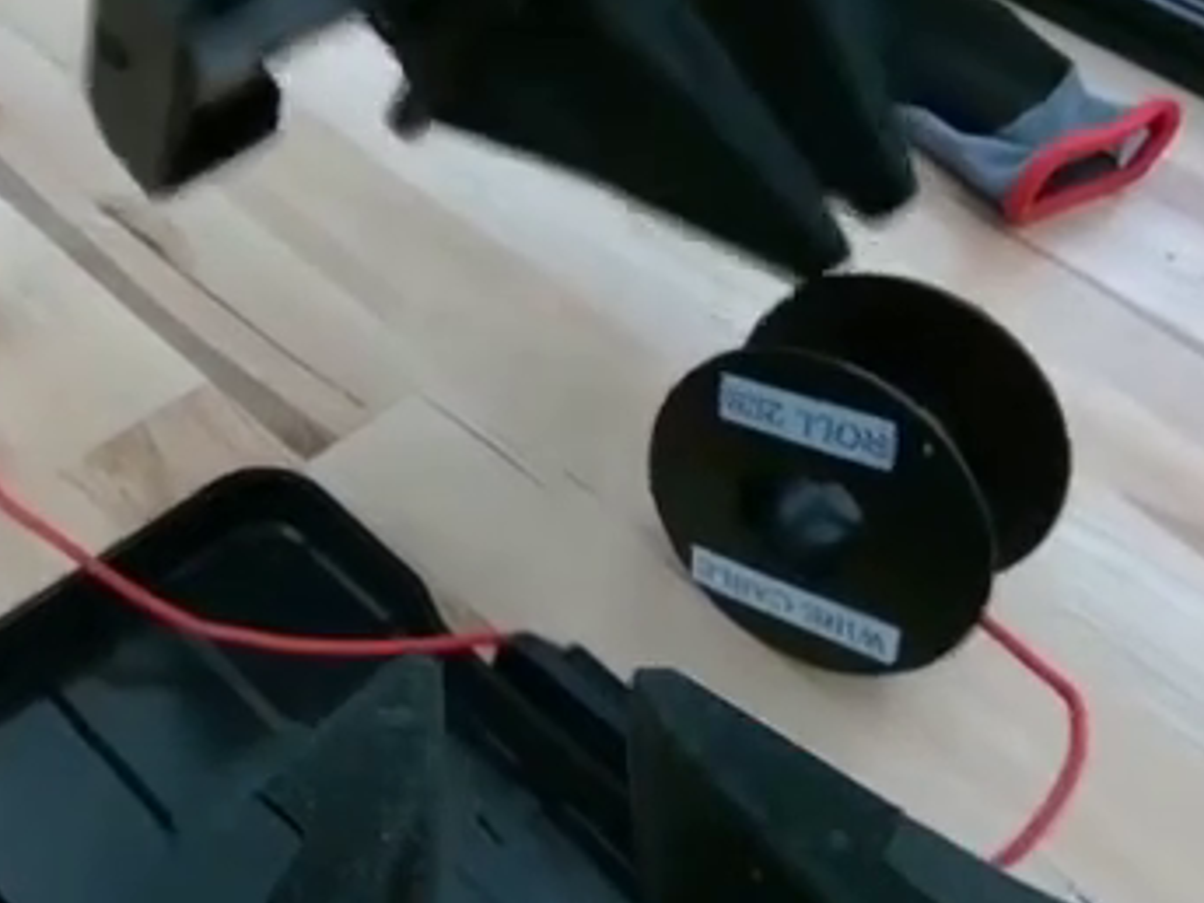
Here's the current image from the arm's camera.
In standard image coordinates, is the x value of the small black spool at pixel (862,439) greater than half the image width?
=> yes
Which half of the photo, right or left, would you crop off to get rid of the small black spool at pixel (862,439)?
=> right
